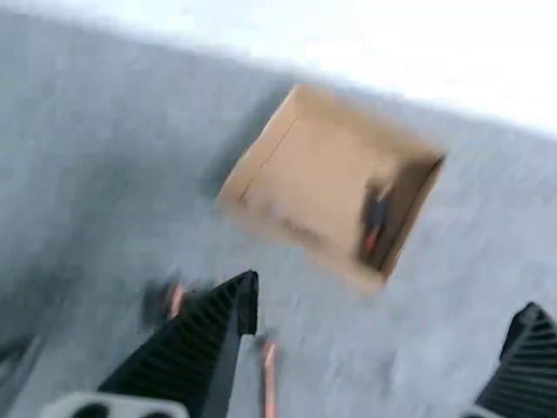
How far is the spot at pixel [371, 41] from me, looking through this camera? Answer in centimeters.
39
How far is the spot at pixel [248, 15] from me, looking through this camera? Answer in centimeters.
40
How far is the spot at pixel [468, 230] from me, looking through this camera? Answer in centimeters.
38
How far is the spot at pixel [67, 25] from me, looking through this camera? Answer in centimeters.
46
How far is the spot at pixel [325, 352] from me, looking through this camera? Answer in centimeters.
33
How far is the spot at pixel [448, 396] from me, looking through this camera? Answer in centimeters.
32
